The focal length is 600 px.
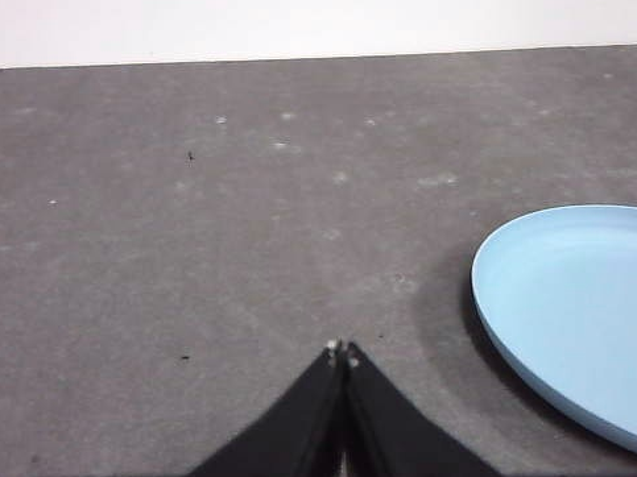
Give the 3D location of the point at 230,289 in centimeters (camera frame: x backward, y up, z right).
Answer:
(-34.6, -2.9, -5.1)

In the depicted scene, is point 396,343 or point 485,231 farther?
point 485,231

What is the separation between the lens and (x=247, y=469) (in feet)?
0.263

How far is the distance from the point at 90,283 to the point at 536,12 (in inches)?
26.73

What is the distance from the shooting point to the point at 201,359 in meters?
0.297

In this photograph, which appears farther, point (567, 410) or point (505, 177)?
point (505, 177)

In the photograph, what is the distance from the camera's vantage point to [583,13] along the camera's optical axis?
2.598ft

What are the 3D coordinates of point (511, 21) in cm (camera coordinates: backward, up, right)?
(-78.0, 28.4, 25.2)

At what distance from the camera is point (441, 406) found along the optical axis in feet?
0.888

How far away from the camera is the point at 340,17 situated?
0.738 m

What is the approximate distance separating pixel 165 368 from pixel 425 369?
4.95 inches

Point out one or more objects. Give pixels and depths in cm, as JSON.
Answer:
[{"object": "plate", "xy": [631, 319], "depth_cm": 31.7}]

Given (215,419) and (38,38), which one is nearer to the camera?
(215,419)

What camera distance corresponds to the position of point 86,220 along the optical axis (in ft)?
1.345

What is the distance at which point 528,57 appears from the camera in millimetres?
767

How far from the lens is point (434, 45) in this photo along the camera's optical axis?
2.550 ft

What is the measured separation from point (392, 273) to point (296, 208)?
10.0cm

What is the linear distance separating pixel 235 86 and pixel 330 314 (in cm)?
40.2
